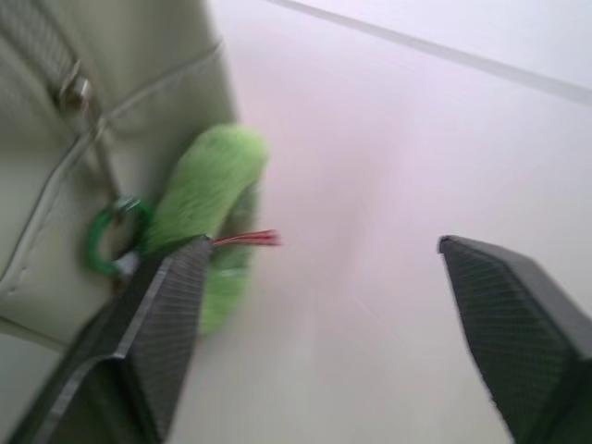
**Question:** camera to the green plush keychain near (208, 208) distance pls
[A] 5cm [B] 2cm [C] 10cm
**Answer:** [C] 10cm

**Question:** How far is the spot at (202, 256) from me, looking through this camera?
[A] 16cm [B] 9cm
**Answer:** [B] 9cm

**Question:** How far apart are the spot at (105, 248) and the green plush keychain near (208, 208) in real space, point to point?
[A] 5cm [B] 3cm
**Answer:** [B] 3cm

